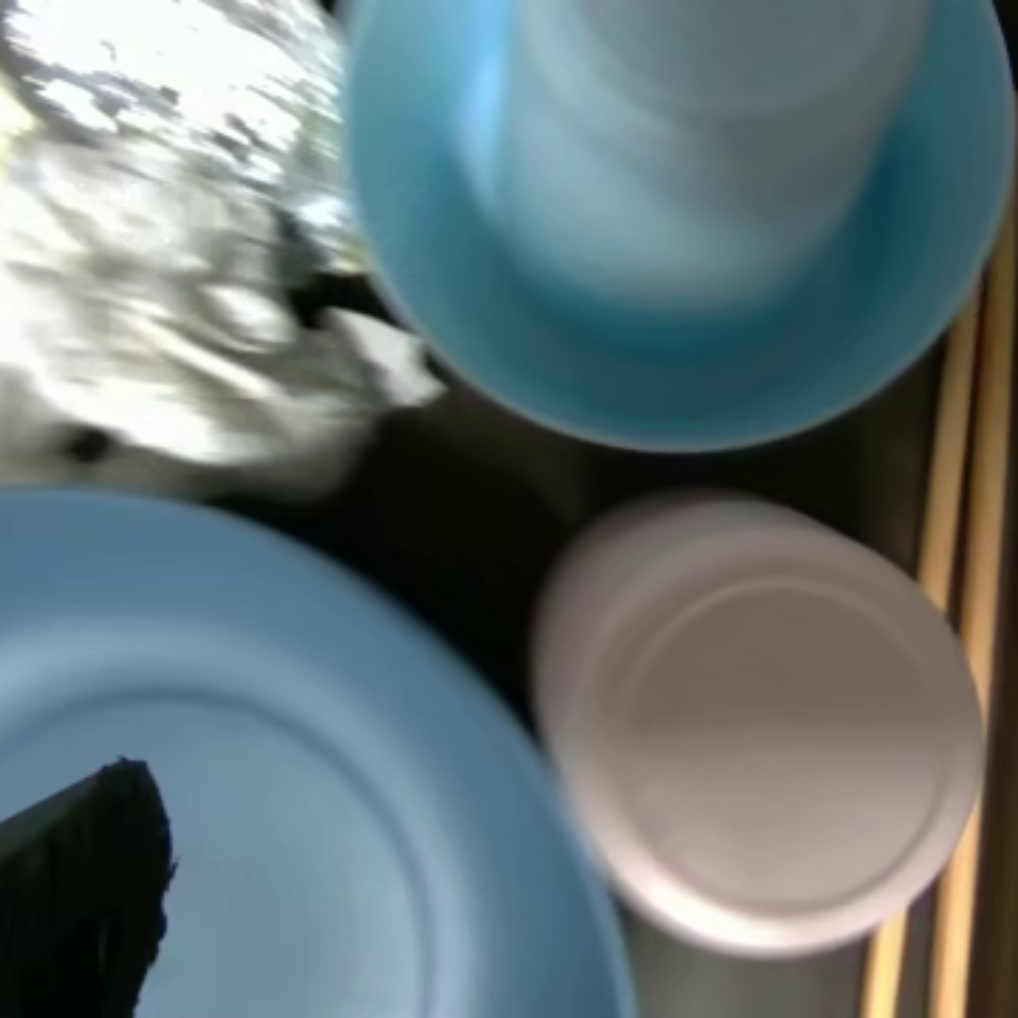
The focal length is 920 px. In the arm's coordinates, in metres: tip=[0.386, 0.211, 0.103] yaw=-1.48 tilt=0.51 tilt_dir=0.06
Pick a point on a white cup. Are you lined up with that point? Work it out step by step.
White cup: at (756, 705)
Spot straight below the gripper: (595, 788)
Error right in the picture ≈ 0.020 m
Error up in the picture ≈ 0.010 m
Picture right, in the arm's axes = (cos(yaw), sin(yaw)) = (cos(-1.48), sin(-1.48)) = (0.091, -0.996)
Picture up, in the arm's axes = (-sin(yaw), cos(yaw)) = (0.996, 0.091)
Move = error right × picture right + error up × picture up = 0.020 × (0.091, -0.996) + 0.010 × (0.996, 0.091) = (0.012, -0.019) m
Target = tip + move = (0.386, 0.211) + (0.012, -0.019) = (0.398, 0.192) m
Length of the move = √(0.012² + (-0.019)²) = 0.022 m
Lined up (within 0.02 m)? 0.022 ≥ 0.02, so no
